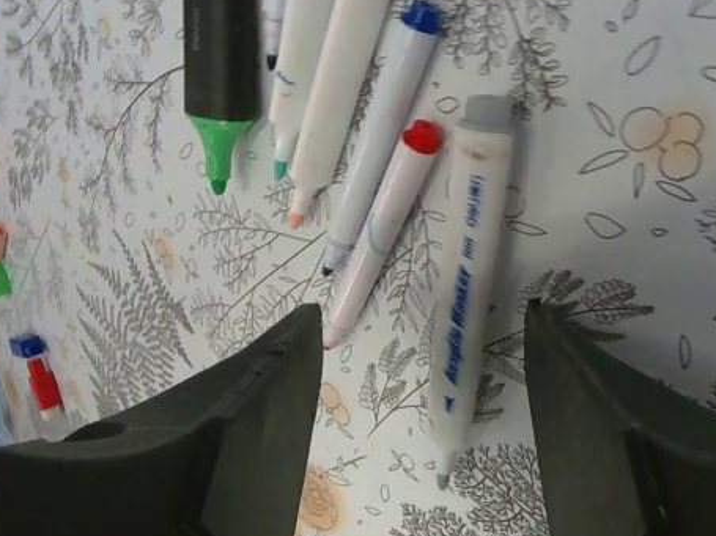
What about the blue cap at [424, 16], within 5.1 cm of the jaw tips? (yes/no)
No.
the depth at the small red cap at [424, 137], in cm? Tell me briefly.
The depth is 15.3 cm.
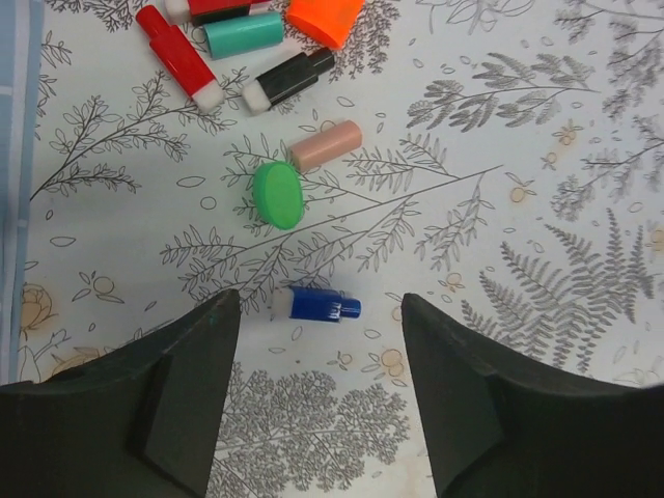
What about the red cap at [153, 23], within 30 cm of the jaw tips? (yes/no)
Yes.
